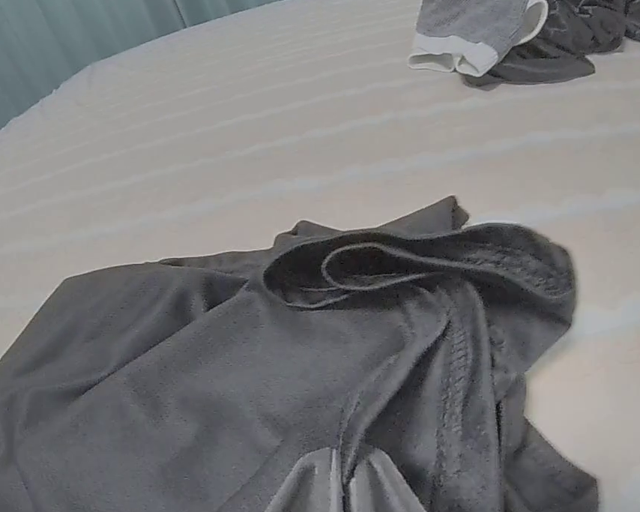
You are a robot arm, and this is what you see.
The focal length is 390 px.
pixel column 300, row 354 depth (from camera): 150 millimeters
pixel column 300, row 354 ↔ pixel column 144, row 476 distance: 79 millimeters
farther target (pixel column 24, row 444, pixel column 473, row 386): pixel column 24, row 444
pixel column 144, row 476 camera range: 131 millimeters
